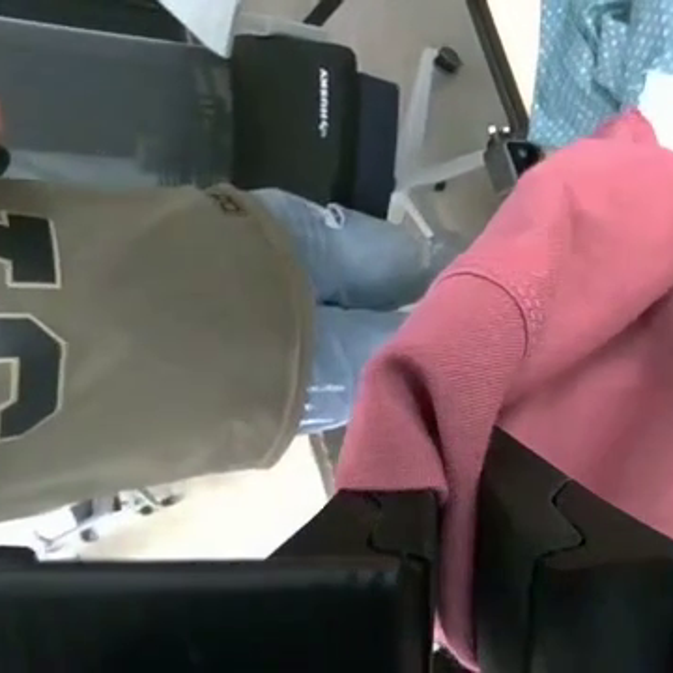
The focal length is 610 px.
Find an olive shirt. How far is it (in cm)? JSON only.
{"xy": [45, 320], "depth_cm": 63.3}
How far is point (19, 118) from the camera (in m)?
1.123
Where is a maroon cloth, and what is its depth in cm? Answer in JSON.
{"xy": [458, 440], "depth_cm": 8.4}
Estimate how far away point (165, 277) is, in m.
0.731
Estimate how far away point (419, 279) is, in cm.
115.0
